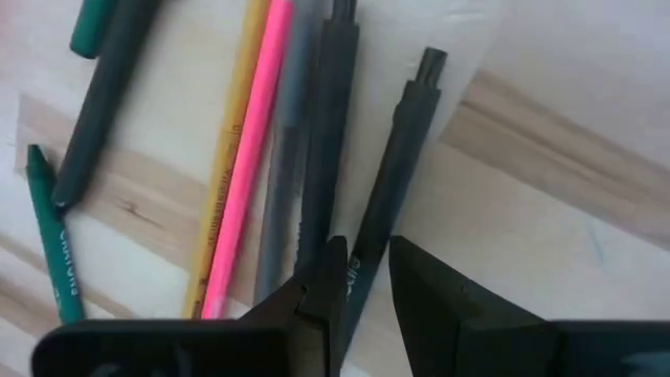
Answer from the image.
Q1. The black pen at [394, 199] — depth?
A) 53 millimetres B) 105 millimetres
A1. B) 105 millimetres

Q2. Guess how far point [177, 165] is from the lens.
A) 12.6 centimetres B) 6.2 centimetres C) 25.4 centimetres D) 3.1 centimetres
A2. A) 12.6 centimetres

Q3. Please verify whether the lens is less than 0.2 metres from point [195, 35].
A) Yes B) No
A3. A) Yes

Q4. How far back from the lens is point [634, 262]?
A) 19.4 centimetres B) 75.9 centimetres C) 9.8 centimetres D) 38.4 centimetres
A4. C) 9.8 centimetres

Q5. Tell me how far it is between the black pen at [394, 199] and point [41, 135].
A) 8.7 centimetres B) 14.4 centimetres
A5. B) 14.4 centimetres

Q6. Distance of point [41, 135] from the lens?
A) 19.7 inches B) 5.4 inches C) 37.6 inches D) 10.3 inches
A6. B) 5.4 inches

